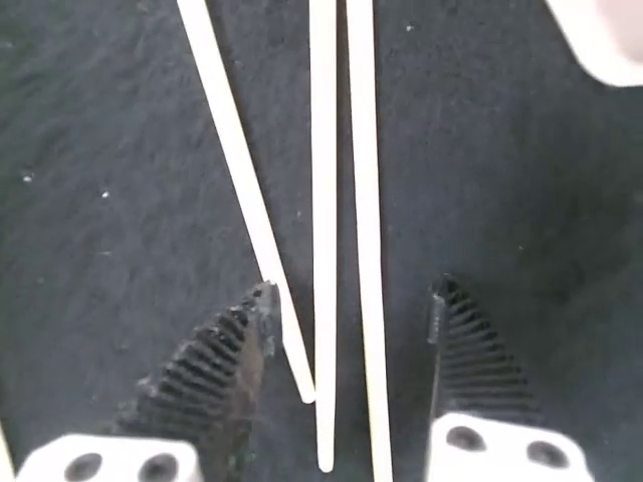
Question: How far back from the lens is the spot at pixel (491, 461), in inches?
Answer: 2.8 inches

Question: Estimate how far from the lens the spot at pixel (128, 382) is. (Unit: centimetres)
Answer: 13.1 centimetres

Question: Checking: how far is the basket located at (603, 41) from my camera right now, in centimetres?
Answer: 11.2 centimetres

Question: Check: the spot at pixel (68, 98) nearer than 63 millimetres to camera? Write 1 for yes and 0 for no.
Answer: 0

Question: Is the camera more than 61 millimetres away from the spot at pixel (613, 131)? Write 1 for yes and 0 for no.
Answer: 1

